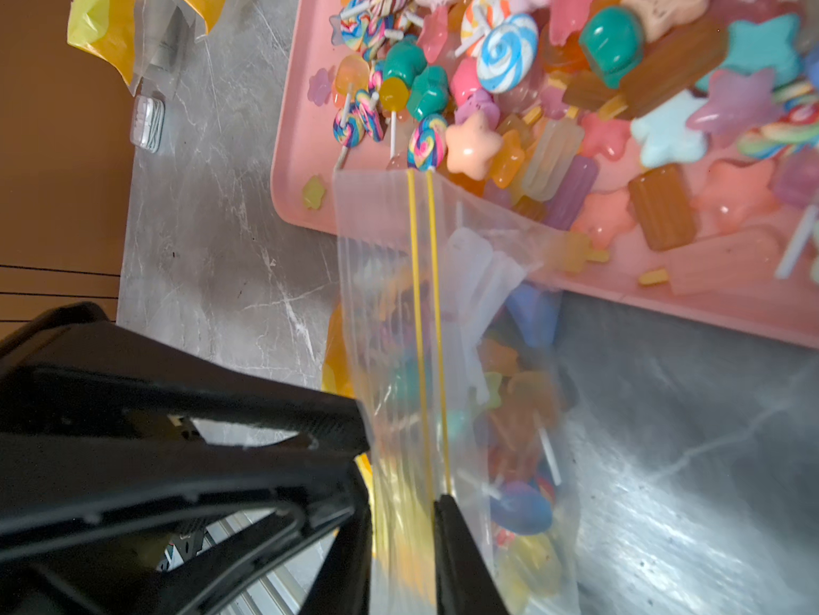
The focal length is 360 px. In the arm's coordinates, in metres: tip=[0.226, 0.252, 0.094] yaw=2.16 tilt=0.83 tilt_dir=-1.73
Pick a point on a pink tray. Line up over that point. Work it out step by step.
Pink tray: pixel (752, 303)
Spot straight below the gripper: (521, 442)
Gap right in the picture ~ 0.076 m
Gap up in the picture ~ 0.054 m
Picture right, in the arm's axes = (cos(yaw), sin(yaw)) = (cos(2.16), sin(2.16)) = (-0.556, 0.831)
Picture up, in the arm's axes = (-sin(yaw), cos(yaw)) = (-0.831, -0.556)
Move = gap right * picture right + gap up * picture up = 0.076 * (-0.556, 0.831) + 0.054 * (-0.831, -0.556) = (-0.087, 0.033) m
Goal = tip + move = (0.226, 0.252) + (-0.087, 0.033) = (0.139, 0.285) m
Length of the move = sqrt((-0.087)**2 + 0.033**2) = 0.093 m
Lined up before the move (within 0.02 m)? 0.093 >= 0.02, so no
